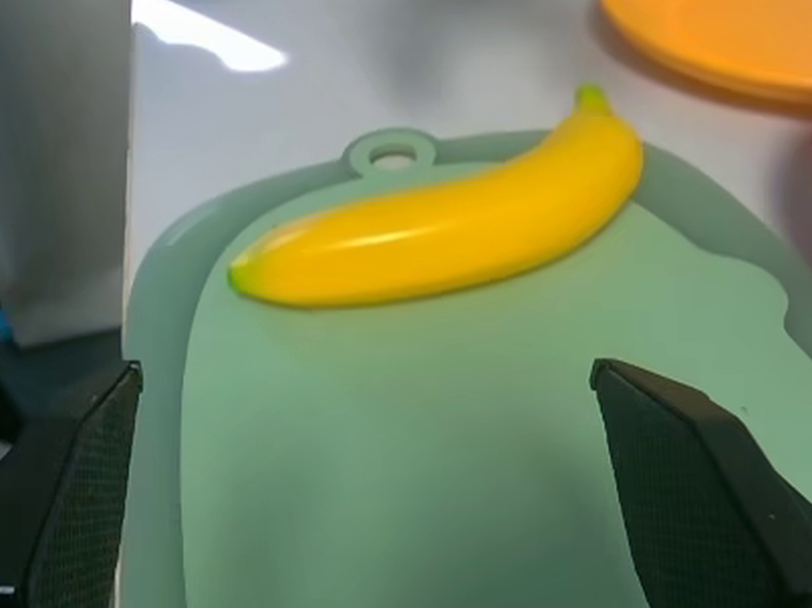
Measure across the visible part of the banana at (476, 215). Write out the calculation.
True size: about 13.9 cm
Edge pixels: (283, 305), (639, 140)
Size in the image = sqrt((639 - 283)^2 + (305 - 140)^2) = 392 px
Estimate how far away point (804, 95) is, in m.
0.314
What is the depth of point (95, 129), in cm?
105.5
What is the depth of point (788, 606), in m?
0.077
